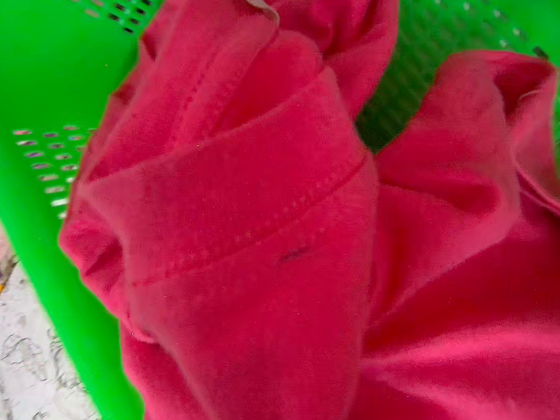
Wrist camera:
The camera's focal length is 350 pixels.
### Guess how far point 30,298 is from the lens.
33.3 cm

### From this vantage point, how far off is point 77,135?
20.0 cm

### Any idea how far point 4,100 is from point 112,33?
6.9 cm

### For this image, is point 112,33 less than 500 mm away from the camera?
Yes

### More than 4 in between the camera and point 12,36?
Yes

